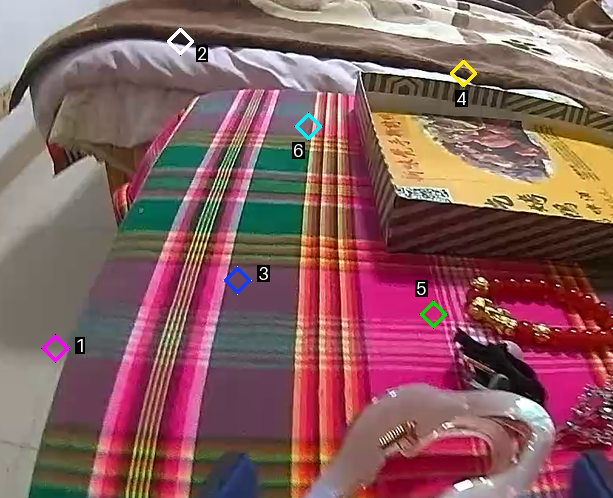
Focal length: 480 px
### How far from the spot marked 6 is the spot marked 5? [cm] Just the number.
22.3

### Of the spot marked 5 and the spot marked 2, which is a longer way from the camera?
spot marked 2

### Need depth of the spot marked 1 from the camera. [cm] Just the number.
85.5

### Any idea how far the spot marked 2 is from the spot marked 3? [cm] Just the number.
61.5

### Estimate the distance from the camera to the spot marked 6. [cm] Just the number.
38.8

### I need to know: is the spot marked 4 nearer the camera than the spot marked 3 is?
Nope.

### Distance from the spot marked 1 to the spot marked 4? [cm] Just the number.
91.5

